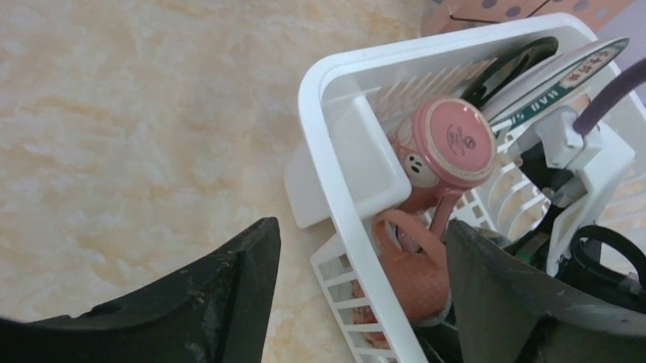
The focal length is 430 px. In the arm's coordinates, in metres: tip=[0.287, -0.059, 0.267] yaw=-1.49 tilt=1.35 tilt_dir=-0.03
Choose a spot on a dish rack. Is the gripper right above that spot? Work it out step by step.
Dish rack: at (416, 70)
Going straight down, the gripper lands at: (222, 319)
Offset right in the picture ~ 0.109 m
Offset up in the picture ~ 0.197 m
Picture right, in the arm's axes = (cos(yaw), sin(yaw)) = (cos(-1.49), sin(-1.49)) = (0.081, -0.997)
Picture up, in the arm's axes = (-sin(yaw), cos(yaw)) = (0.997, 0.081)
Move = offset right * picture right + offset up * picture up = 0.109 * (0.081, -0.997) + 0.197 * (0.997, 0.081) = (0.205, -0.093) m
Goal = tip + move = (0.287, -0.059) + (0.205, -0.093) = (0.492, -0.152) m
Length of the move = sqrt(0.205**2 + (-0.093)**2) = 0.225 m
Lined up (within 0.02 m)? 0.225 >= 0.02, so no
